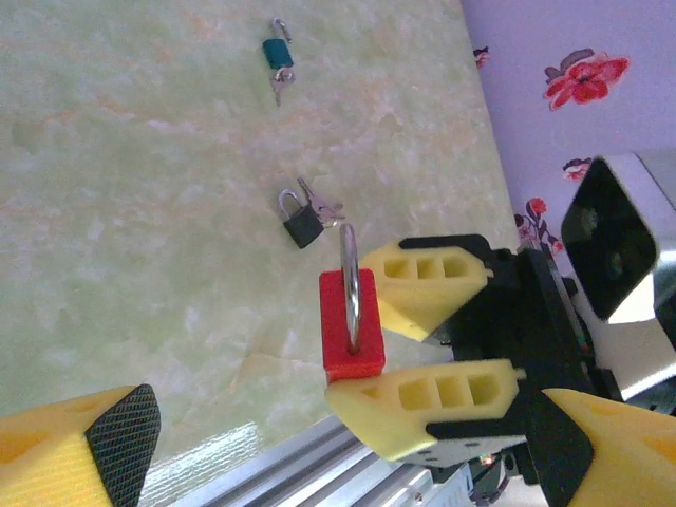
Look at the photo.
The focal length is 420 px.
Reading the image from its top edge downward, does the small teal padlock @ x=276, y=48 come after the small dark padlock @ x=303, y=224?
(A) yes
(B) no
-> B
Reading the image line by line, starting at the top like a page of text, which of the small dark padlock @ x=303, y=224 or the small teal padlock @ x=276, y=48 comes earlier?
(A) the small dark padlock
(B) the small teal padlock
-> B
